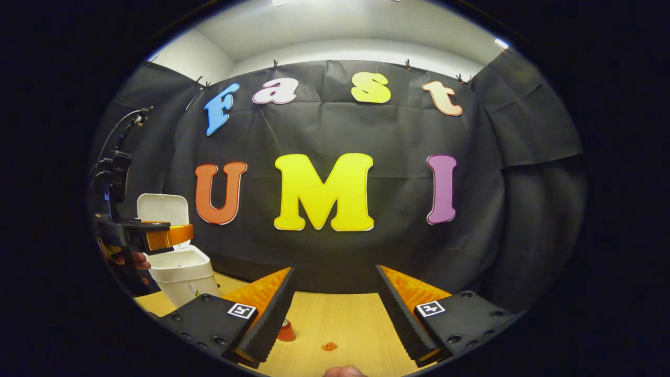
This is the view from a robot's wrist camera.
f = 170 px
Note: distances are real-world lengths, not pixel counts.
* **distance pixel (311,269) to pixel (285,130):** 63.8 centimetres.
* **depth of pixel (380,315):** 43.9 centimetres.
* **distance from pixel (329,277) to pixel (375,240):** 25.0 centimetres.
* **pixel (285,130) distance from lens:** 62.8 centimetres.
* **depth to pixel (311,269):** 58.7 centimetres.
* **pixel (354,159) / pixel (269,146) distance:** 34.5 centimetres.
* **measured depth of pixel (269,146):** 62.4 centimetres.
